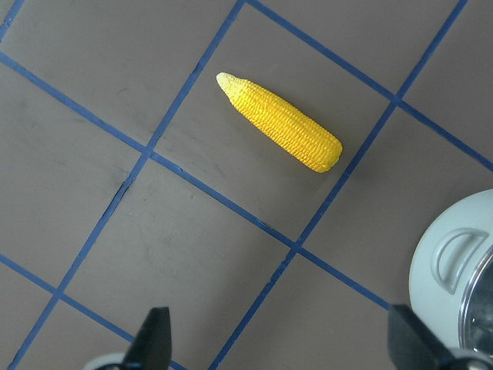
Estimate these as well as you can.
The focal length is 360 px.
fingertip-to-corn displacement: Right: 4 cm, up: 10 cm, forward: 28 cm.
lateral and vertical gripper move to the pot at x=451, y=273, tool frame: Right: 20 cm, down: 6 cm.
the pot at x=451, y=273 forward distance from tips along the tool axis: 21 cm.
